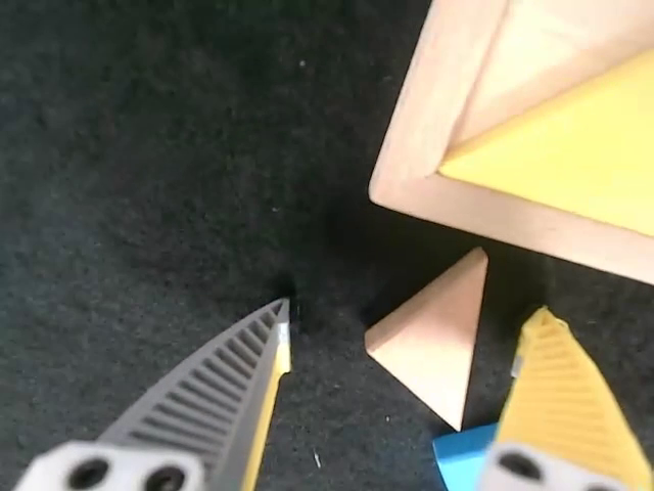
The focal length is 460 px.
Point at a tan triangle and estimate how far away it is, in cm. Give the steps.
Pixel: (423, 343)
Edge pixels: (377, 324), (474, 340)
Apparent size = √((474 - 377)² + (340 - 324)²) = 98 px
True size ≈ 2.2 cm
Distance from the camera = focal length · true size / apparent size = 460 · 2.2 / 98 = 10.3 cm
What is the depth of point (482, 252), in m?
0.102
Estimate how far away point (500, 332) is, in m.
0.110
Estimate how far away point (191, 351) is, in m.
0.119
